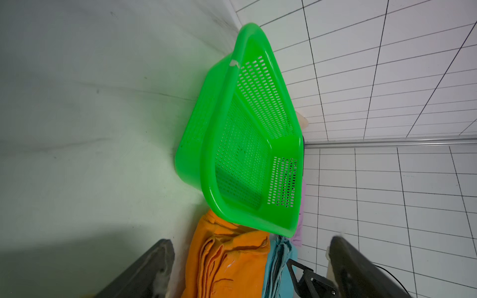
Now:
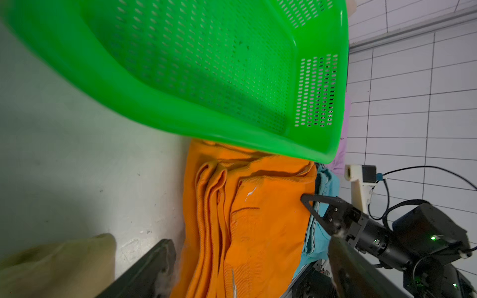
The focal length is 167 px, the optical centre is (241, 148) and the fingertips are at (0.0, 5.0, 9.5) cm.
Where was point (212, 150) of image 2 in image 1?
[212, 227]
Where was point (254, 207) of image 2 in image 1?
[229, 278]
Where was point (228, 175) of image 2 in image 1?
[222, 249]
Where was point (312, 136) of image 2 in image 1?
[279, 214]
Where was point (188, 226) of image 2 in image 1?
[188, 289]
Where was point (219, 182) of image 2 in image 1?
[217, 254]
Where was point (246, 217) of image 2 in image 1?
[223, 288]
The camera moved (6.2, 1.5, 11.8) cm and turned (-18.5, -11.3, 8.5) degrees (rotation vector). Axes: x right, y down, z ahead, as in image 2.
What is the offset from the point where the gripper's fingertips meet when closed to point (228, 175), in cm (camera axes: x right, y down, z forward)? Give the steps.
Same point in image 1: (222, 249)
Lens distortion: small
Without the rotation = (222, 249) rotated by (18.5, 11.3, -8.5) degrees = (265, 185)
Disparity in x = 265 - 228 = 37 px
Pixels from centre = 265 - 241 = 24 px
Depth = (focal length * move right - pixels from centre * move ahead) / disparity = (167 * 6.2 - 24 * 11.8) / 37 = (1035.4 - 283.2) / 37 = 752.2 / 37 = 20.3 cm
Right of the camera = (x - centre x) * depth / focal length = (228 - 241) * 20.3 / 167 = -1.6 cm
Down from the camera = (y - centre y) * depth / focal length = (175 - 148) * 20.3 / 167 = 3.3 cm
Offset = (right, down, depth) - fingertips = (-1.6, 3.3, 20.3) - (0.0, 5.0, 9.5) = (-1.6, -1.7, 10.8) cm
Between the fingers? no
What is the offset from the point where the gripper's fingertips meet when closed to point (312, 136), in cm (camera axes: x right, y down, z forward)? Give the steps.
Same point in image 1: (279, 214)
Lens distortion: small, but non-square pixels can throw off triangulation
Depth ~ 30.9 cm
Right of the camera = (x - centre x) * depth / focal length = (312 - 241) * 30.9 / 167 = 13.1 cm
Down from the camera = (y - centre y) * depth / focal length = (136 - 148) * 30.9 / 167 = -2.2 cm
Offset = (right, down, depth) - fingertips = (13.1, -2.2, 30.9) - (0.0, 5.0, 9.5) = (13.1, -7.2, 21.4) cm
Between the fingers? no
